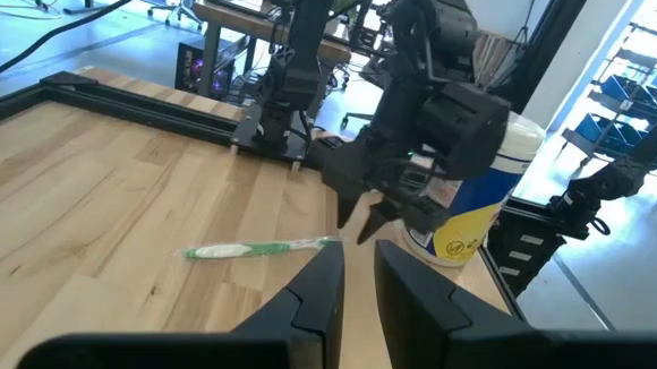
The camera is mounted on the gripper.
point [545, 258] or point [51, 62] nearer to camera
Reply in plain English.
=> point [545, 258]
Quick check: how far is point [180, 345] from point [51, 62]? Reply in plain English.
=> I'd say 3.247 m.
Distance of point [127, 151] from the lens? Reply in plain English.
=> Looks like 0.528 m.
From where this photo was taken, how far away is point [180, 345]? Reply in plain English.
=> The depth is 0.034 m.
